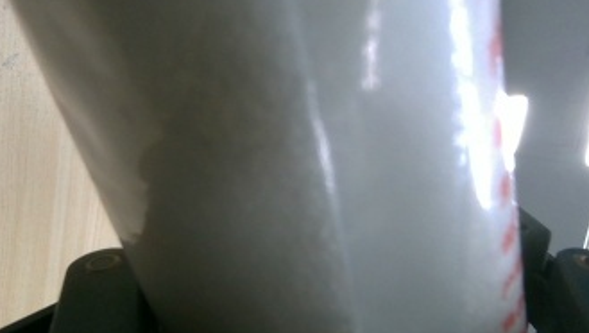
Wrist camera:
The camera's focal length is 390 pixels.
Q: For this image, determine the depth of point (548, 85). (Unit: cm) Number only.
A: 134.7
Q: If I'm looking through this camera, how far away is point (67, 237)? (Unit: cm) Number only.
A: 24.1
Q: what depth is point (29, 85) at
(Unit: cm) Number only.
A: 18.9
